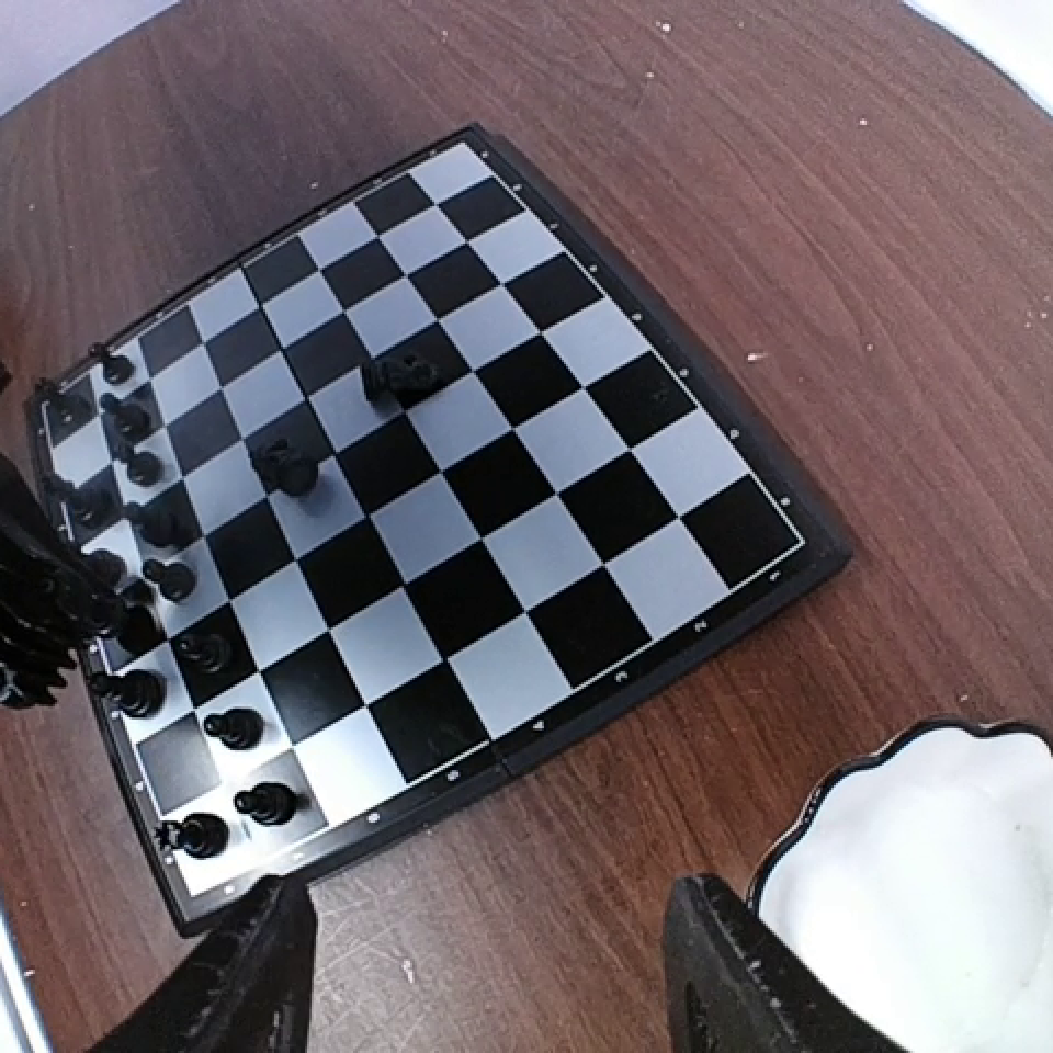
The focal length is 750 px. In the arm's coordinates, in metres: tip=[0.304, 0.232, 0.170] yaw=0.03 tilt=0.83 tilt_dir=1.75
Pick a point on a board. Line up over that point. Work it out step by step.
Board: pixel (521, 547)
Spot straight below the gripper: (567, 861)
Gap right in the image ≈ -0.010 m
Gap up in the image ≈ 0.109 m
Image right, in the arm's axes = (cos(yaw), sin(yaw)) = (cos(0.03), sin(0.03)) = (1.000, 0.030)
Image up, in the arm's axes = (-sin(yaw), cos(yaw)) = (-0.030, 1.000)
Move = gap right × image right + gap up × image up = -0.010 × (1.000, 0.030) + 0.109 × (-0.030, 1.000) = (-0.013, 0.109) m
Goal = tip + move = (0.304, 0.232) + (-0.013, 0.109) = (0.291, 0.341) m
Distance to move = √((-0.013)² + 0.109²) = 0.110 m
Lined up to begin with (within 0.02 m)? 0.110 ≥ 0.02, so no
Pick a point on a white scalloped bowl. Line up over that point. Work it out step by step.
White scalloped bowl: pixel (950, 882)
Spot straight below the gripper: (567, 861)
Gap right in the image ≈ 0.134 m
Gap up in the image ≈ -0.023 m
Image right, in the arm's axes = (cos(yaw), sin(yaw)) = (cos(0.03), sin(0.03)) = (1.000, 0.030)
Image up, in the arm's axes = (-sin(yaw), cos(yaw)) = (-0.030, 1.000)
Move = gap right × image right + gap up × image up = 0.134 × (1.000, 0.030) + (-0.023) × (-0.030, 1.000) = (0.135, -0.019) m
Goal = tip + move = (0.304, 0.232) + (0.135, -0.019) = (0.439, 0.213) m
Distance to move = √(0.135² + (-0.019)²) = 0.136 m
Lined up to begin with (within 0.02 m)? 0.136 ≥ 0.02, so no
